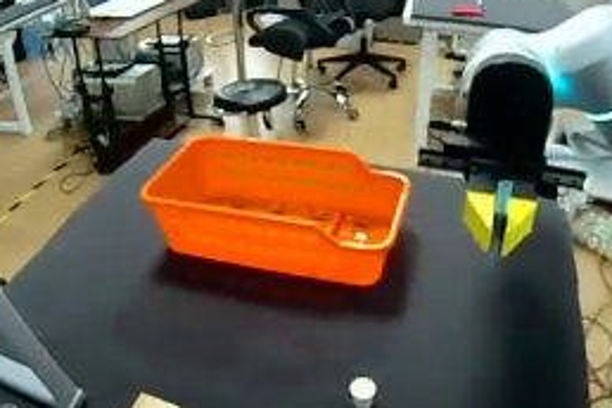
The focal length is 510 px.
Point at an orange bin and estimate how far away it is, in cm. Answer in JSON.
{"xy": [240, 217], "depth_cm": 50.8}
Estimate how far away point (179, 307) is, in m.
0.518
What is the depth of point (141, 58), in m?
2.561
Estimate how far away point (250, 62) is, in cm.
319.5
